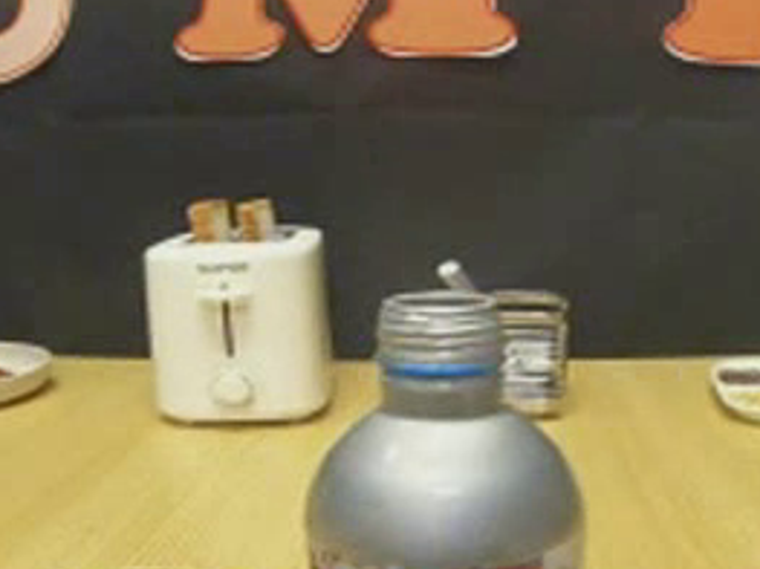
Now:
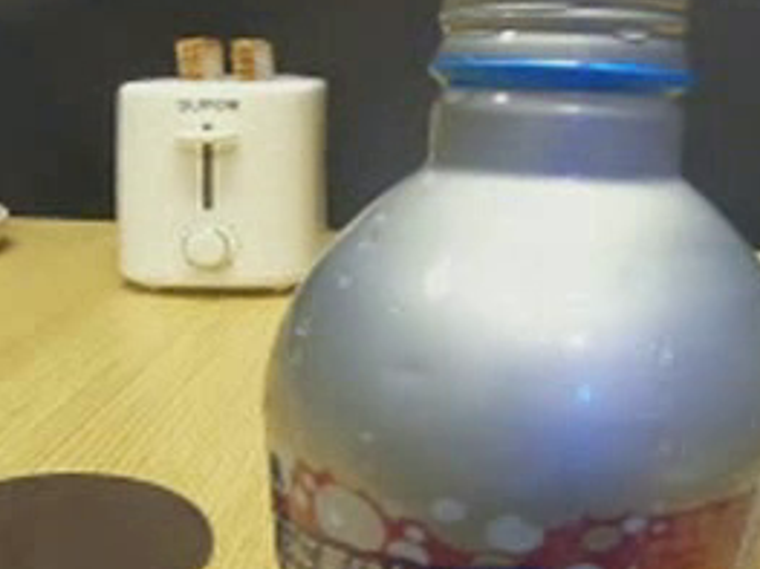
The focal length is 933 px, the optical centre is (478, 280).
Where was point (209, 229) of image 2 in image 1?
[233, 374]
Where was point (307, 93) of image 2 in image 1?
[306, 251]
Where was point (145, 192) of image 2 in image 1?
[175, 343]
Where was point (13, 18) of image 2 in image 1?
[30, 166]
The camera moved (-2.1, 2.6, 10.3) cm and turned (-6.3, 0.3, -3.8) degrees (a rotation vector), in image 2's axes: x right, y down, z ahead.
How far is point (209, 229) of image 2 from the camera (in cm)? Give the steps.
In image 1: (233, 374)
Lens distortion: too large to triangulate
Estimated depth ≈ 62.5 cm
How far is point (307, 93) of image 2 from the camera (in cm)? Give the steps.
In image 1: (306, 251)
Lens distortion: too large to triangulate
Estimated depth ≈ 63.1 cm
